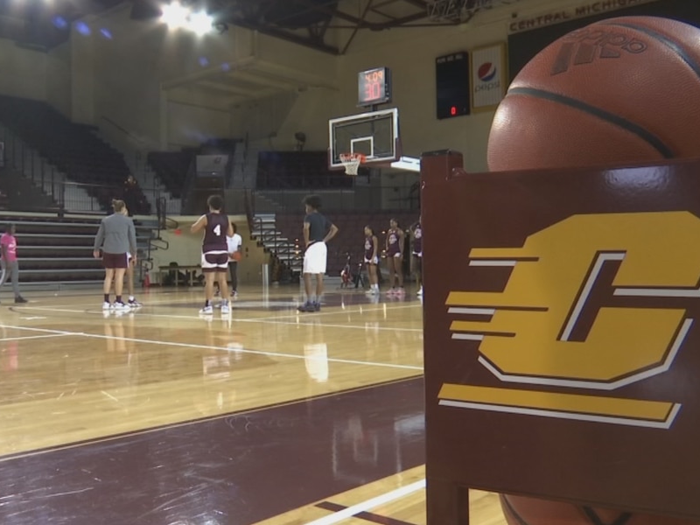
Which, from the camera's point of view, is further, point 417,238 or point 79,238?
point 79,238

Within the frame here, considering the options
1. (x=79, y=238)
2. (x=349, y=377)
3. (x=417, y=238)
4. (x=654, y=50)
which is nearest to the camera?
(x=654, y=50)

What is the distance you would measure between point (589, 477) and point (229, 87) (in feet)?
75.3

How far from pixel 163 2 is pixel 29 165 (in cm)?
613

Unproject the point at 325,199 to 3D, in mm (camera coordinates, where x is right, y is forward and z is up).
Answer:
(-774, 21050, 1989)

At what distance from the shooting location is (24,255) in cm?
1546

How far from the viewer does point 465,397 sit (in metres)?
0.90

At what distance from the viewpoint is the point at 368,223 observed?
1971 cm

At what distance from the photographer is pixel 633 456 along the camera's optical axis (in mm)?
793

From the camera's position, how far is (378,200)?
2097cm

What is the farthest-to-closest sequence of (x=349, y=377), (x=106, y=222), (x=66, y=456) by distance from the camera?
(x=106, y=222)
(x=349, y=377)
(x=66, y=456)

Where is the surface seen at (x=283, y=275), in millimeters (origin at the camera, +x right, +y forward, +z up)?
(-1985, 19534, -375)

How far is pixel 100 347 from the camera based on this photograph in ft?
15.7

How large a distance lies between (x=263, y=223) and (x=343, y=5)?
7.30 meters

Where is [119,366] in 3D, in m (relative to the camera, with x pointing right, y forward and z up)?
(-1.38, 3.92, -0.62)

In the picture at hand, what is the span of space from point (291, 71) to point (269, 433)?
65.7 feet

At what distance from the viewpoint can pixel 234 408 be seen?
2715 mm

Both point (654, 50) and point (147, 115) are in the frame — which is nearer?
point (654, 50)

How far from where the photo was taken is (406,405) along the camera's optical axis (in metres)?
2.77

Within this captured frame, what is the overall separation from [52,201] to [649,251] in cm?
1906

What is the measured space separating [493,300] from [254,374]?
281cm

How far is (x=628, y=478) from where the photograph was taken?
79cm

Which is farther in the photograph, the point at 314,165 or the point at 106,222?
the point at 314,165
